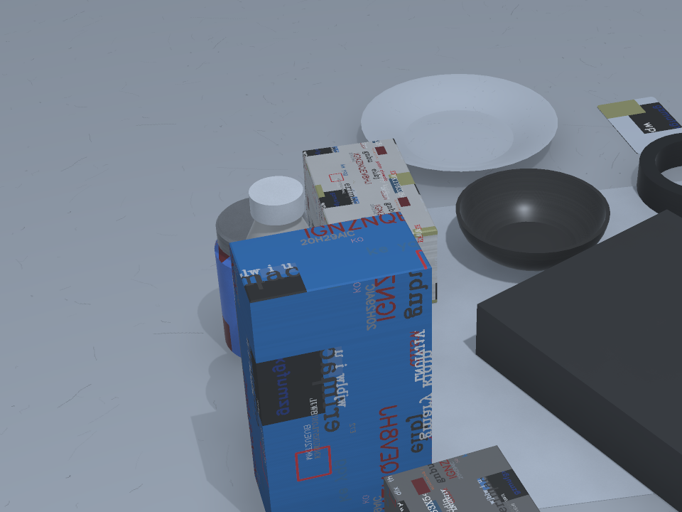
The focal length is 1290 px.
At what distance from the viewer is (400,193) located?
91.1cm

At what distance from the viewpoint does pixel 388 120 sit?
43.30 inches

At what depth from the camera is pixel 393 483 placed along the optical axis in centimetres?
66.6

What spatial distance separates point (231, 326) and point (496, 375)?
17.7 centimetres

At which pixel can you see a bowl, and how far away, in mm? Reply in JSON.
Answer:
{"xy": [531, 217], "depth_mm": 981}

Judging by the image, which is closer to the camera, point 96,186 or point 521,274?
point 521,274

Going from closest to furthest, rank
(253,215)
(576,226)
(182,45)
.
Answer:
1. (253,215)
2. (576,226)
3. (182,45)

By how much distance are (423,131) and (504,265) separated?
213 mm

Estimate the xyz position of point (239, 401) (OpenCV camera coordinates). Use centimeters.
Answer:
(-6.5, 9.4, 83.4)

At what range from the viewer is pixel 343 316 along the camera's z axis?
0.655 m

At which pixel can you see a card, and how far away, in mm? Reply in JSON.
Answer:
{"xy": [640, 121], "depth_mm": 1103}

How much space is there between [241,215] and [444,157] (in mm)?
281

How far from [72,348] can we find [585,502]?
1.189 feet

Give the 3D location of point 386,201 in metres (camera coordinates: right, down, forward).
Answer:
(0.032, -0.038, 0.903)

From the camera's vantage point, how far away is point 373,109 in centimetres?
110.2

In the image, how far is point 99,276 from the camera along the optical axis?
952 millimetres

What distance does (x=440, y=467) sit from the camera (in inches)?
26.51

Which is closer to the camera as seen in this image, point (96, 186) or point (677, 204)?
point (677, 204)

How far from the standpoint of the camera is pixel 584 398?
0.776 metres
